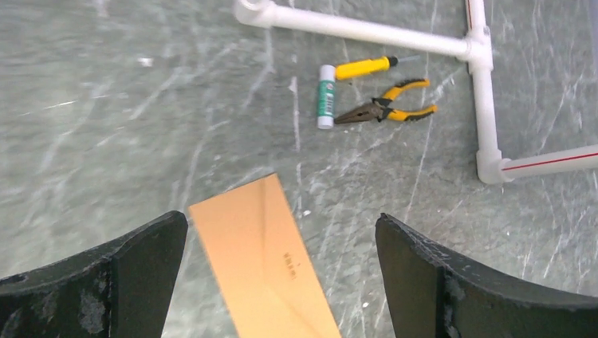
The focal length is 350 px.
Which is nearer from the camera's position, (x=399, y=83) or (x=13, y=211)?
(x=13, y=211)

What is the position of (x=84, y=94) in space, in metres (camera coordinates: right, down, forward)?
(-0.233, -0.081, 0.368)

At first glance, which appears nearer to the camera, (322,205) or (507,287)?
(507,287)

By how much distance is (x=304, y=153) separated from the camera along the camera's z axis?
17.40 inches

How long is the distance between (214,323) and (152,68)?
299 millimetres

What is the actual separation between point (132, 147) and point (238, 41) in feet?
0.598

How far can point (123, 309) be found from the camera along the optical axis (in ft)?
0.305

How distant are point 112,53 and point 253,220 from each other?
248mm

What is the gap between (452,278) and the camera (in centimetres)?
7.9

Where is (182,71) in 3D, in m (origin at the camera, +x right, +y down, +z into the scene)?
(-0.137, -0.115, 0.406)

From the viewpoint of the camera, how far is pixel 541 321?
0.050 meters

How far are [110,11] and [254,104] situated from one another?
192 millimetres

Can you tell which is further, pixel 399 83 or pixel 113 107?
pixel 399 83

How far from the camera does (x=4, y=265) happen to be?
1.065 feet

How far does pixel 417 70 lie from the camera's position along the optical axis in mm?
519

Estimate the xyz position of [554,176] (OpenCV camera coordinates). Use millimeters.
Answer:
(434, 13, 585)

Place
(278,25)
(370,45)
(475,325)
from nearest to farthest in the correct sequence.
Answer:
(475,325) → (278,25) → (370,45)

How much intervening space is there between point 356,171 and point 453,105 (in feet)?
0.660

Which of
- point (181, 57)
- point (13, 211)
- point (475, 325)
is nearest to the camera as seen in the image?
point (475, 325)

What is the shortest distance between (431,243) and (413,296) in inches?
0.68

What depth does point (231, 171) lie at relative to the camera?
0.408m

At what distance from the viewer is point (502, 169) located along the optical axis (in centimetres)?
48.1

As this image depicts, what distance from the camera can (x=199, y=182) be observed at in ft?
1.296
